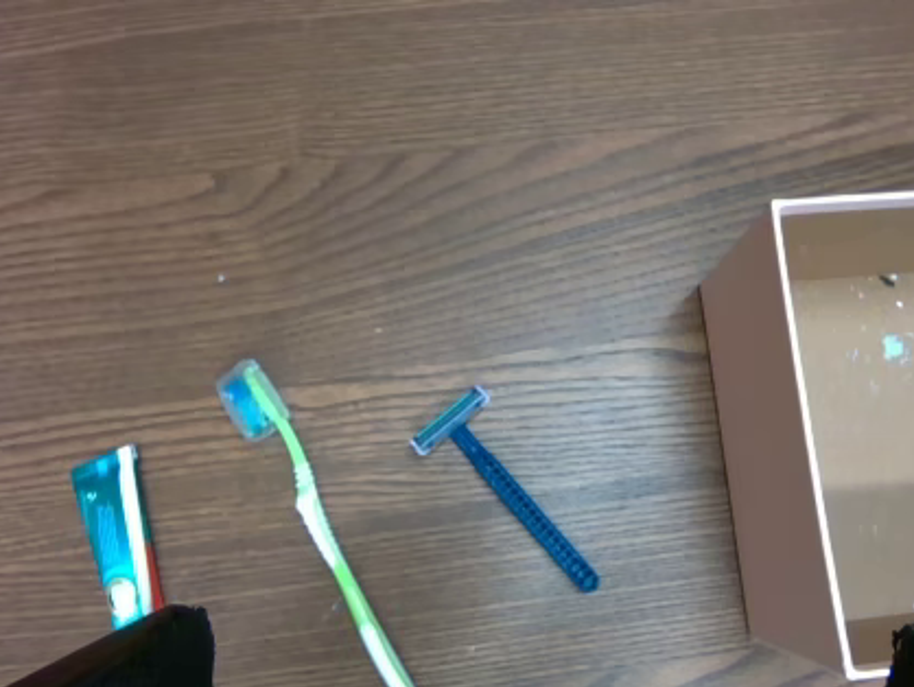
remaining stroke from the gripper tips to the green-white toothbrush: 24 centimetres
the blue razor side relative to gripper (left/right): Left
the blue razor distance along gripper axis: 23 centimetres
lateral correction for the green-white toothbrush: Left
